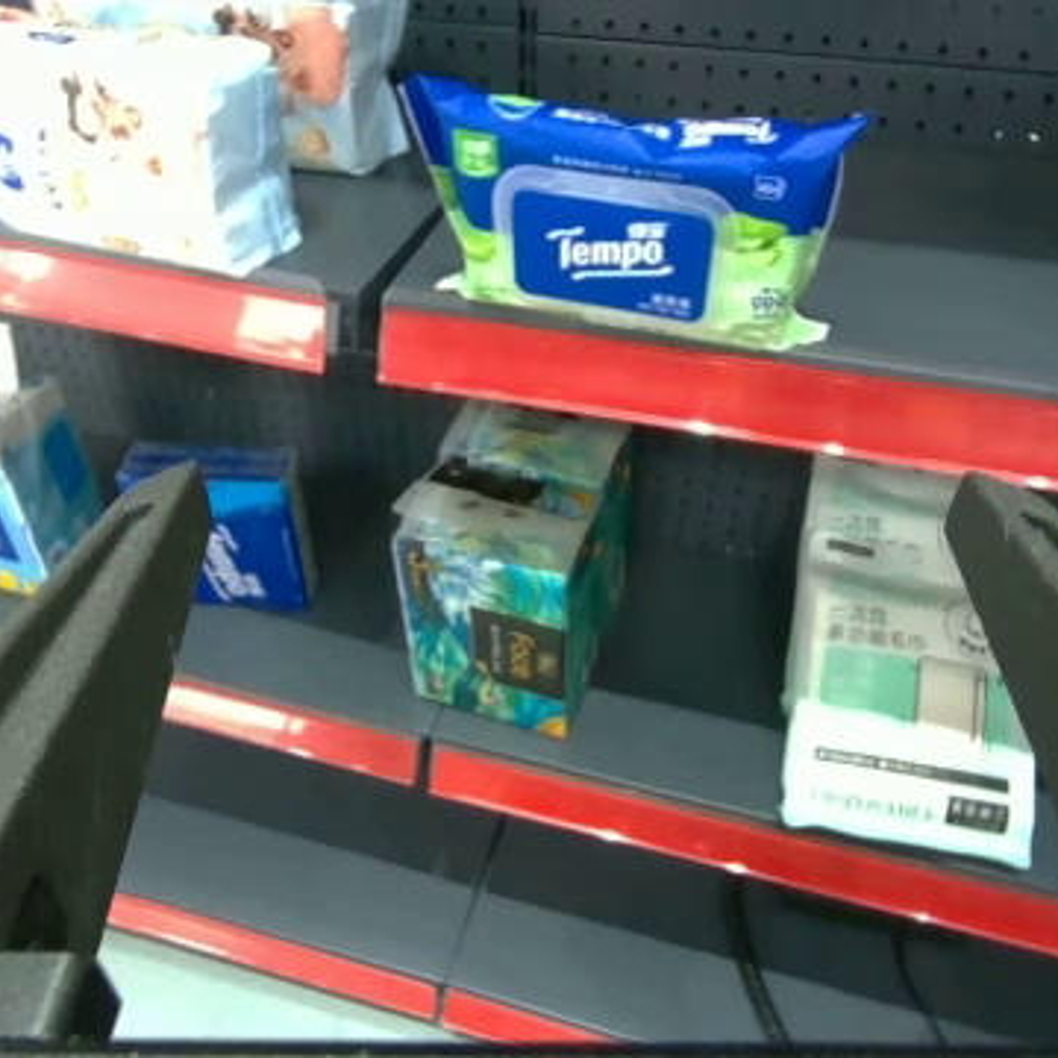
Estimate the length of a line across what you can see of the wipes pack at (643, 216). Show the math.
Actual span: about 18.2 cm
Opposite edges: (441, 198), (827, 233)
Span in the image = sqrt((827 - 441)^2 + (233 - 198)^2) = 388 px
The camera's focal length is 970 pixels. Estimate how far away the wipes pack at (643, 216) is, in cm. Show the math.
Distance = focal length * actual span / span in the image = 970 * 18.2 / 388 = 45.5 cm
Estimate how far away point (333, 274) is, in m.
0.52
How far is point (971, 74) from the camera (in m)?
0.62
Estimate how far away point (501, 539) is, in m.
0.66
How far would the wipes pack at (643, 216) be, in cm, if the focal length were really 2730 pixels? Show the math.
Distance = focal length * actual span / span in the image = 2730 * 18.2 / 388 = 128.1 cm
